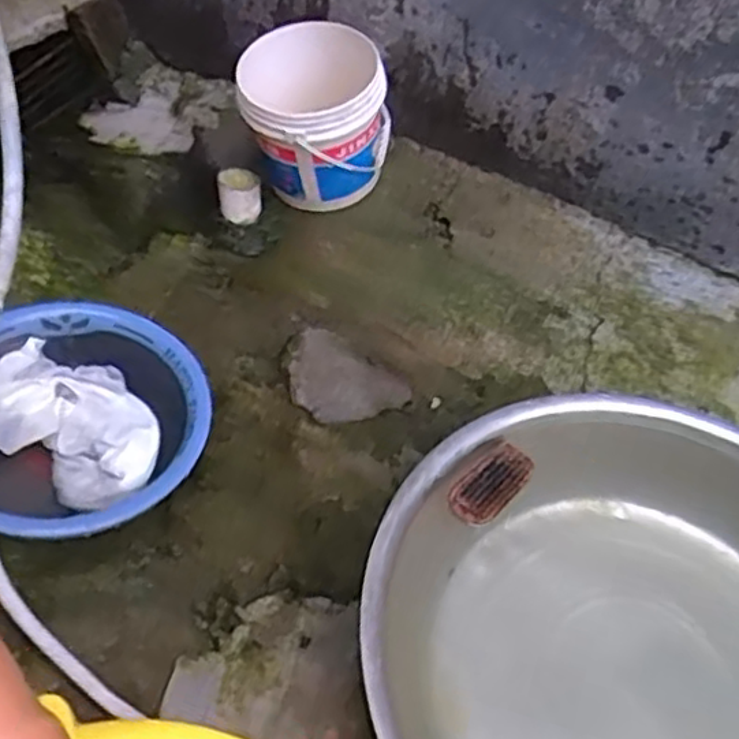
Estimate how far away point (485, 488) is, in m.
0.998
